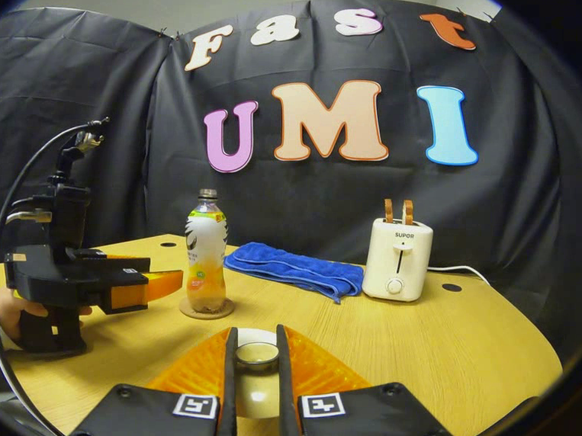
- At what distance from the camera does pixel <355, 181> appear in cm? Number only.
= 75.0
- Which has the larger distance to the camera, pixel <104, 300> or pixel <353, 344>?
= pixel <353, 344>
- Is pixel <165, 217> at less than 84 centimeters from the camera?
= No.
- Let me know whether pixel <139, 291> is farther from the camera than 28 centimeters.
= No.
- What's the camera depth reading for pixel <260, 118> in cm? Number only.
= 86.7
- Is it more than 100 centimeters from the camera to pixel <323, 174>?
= No.
